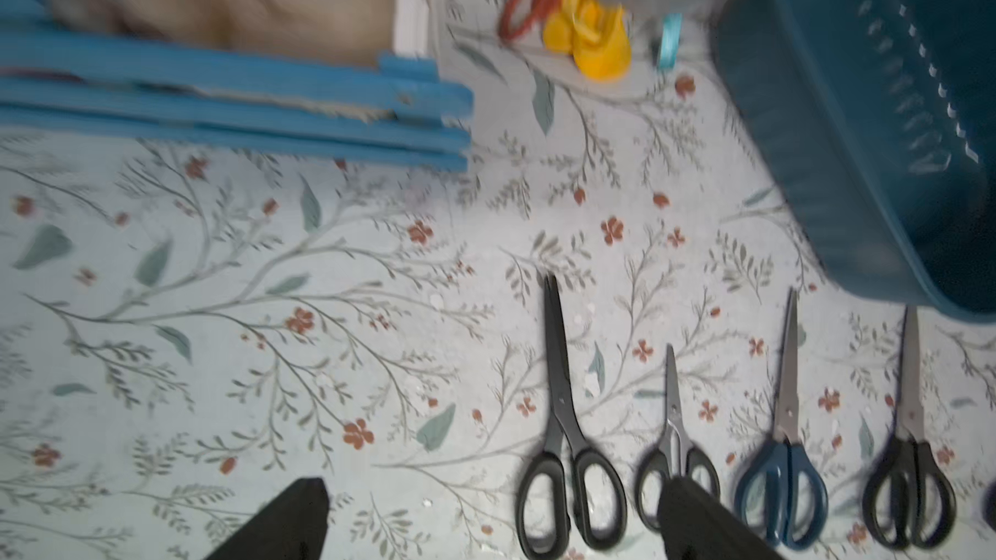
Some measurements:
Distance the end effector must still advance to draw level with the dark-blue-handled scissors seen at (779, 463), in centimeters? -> 10.9 cm
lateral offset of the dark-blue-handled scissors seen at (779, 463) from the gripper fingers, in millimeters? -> Right 187 mm
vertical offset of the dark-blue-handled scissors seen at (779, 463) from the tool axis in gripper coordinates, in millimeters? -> Down 123 mm
